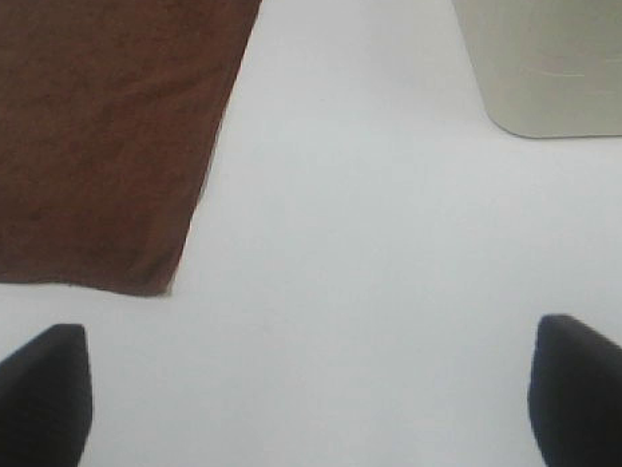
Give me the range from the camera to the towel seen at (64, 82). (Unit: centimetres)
50.0 cm.
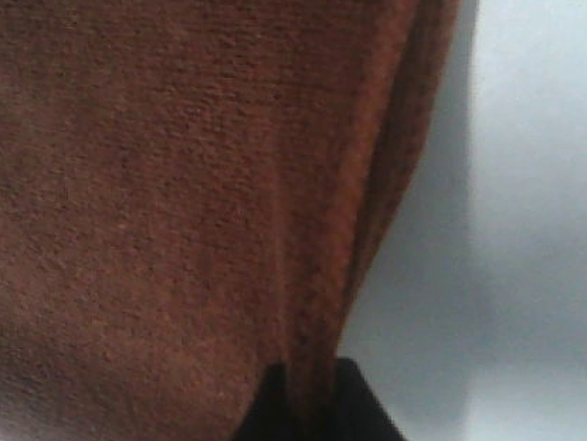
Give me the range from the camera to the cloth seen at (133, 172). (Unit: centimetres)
14.4 cm.
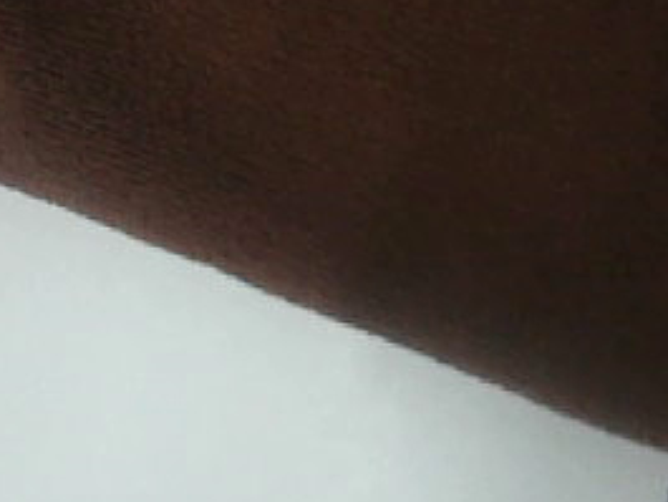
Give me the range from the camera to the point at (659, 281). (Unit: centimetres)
17.4 cm.
